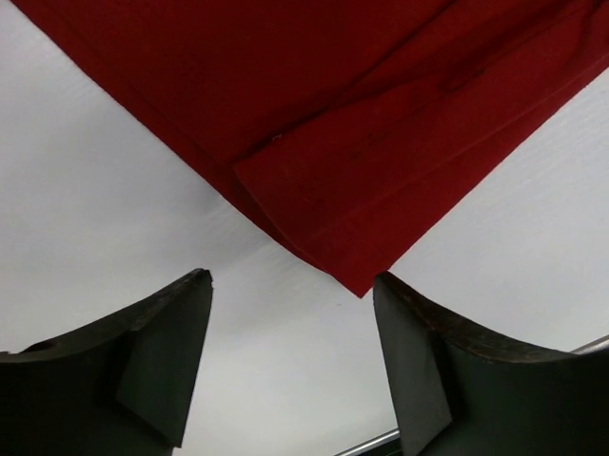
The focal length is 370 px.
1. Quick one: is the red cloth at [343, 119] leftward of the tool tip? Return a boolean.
False
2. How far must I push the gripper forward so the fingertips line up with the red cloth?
Approximately 41 mm.
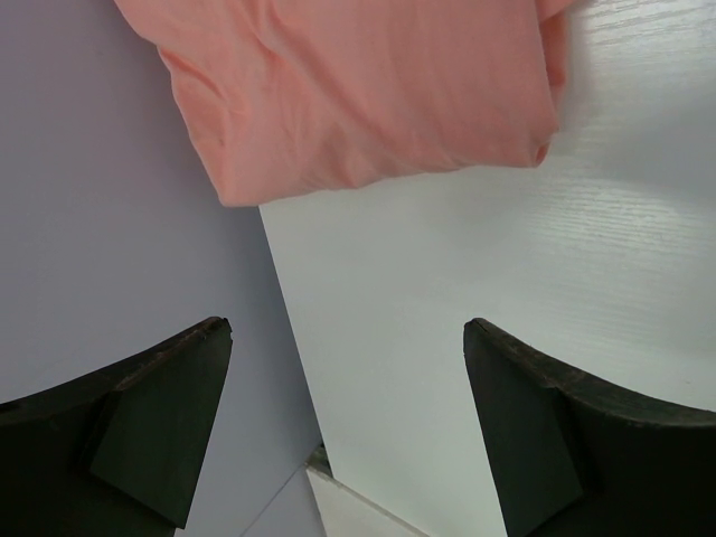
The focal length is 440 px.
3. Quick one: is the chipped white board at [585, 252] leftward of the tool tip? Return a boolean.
False
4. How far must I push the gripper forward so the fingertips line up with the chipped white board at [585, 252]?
Approximately 51 mm.
